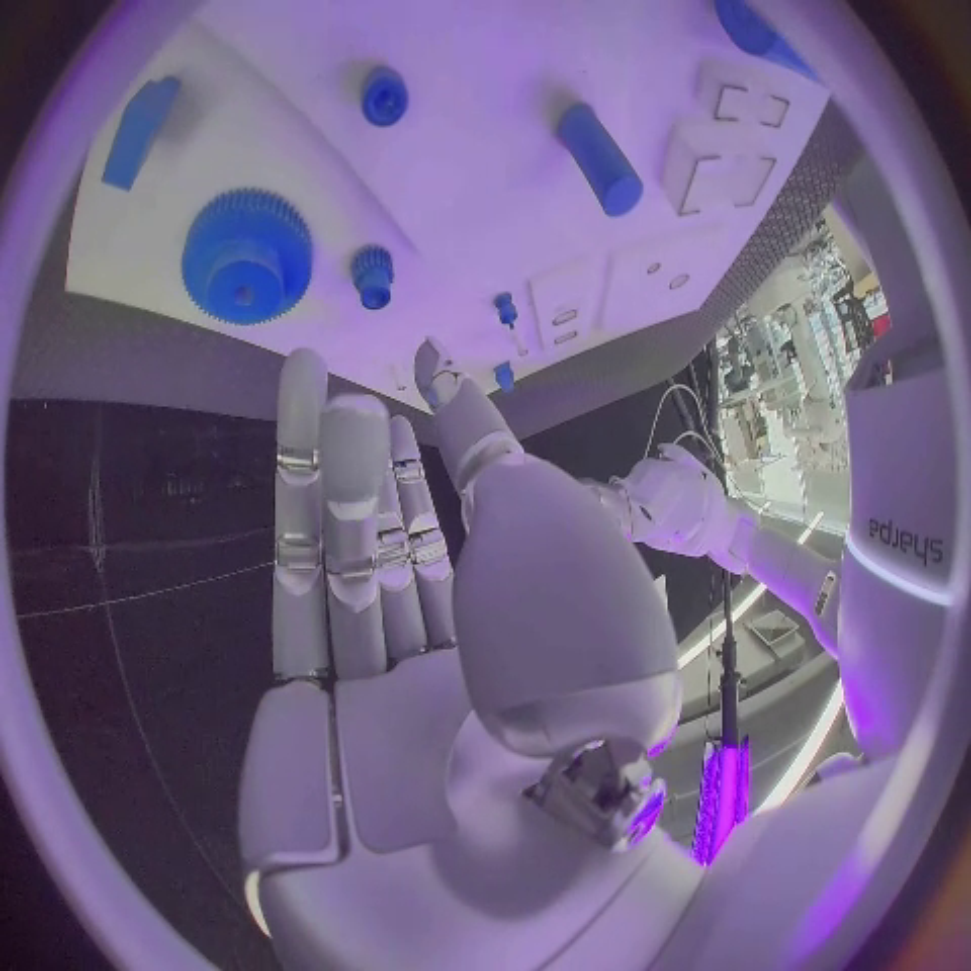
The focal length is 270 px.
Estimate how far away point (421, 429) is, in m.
0.42
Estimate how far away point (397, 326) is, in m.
0.18
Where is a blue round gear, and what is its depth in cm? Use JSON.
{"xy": [373, 272], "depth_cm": 11.3}
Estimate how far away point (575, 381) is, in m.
0.43
